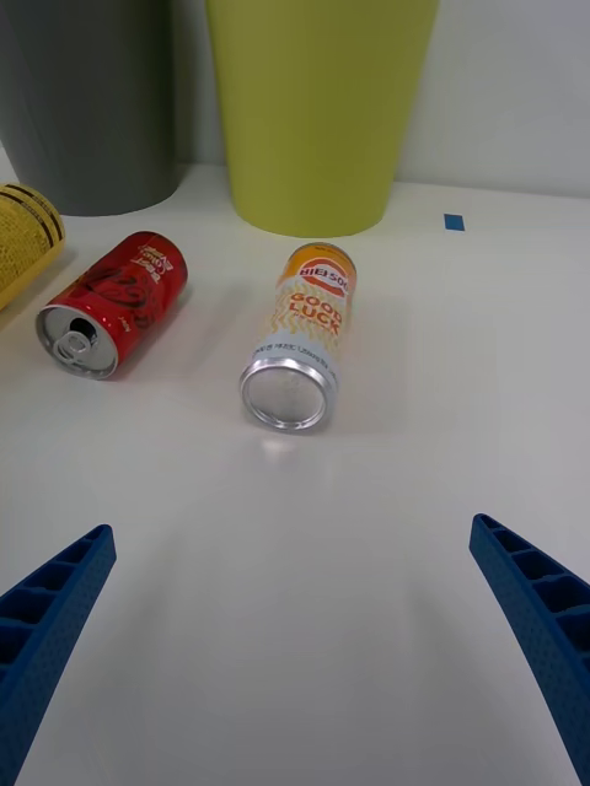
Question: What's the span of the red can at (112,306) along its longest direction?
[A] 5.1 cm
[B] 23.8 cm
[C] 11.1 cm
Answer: C

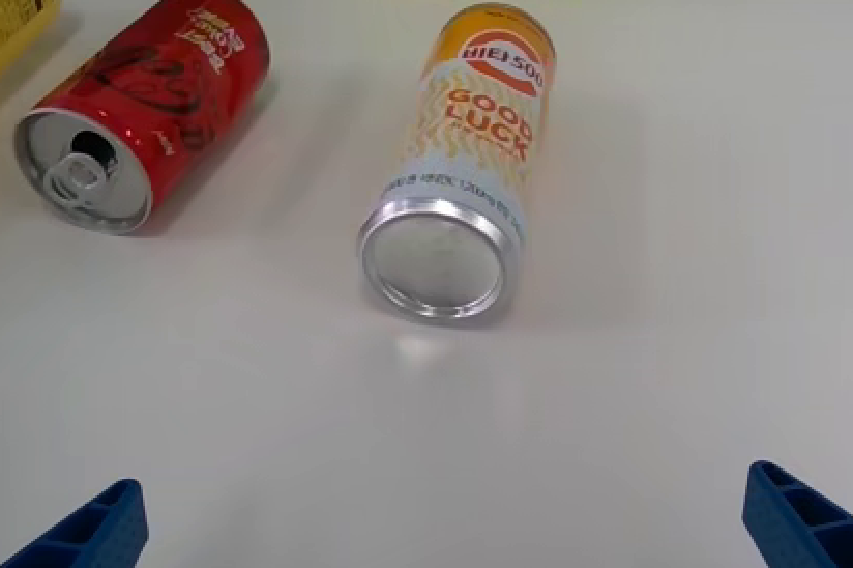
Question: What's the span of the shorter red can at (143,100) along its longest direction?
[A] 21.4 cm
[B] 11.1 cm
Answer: B

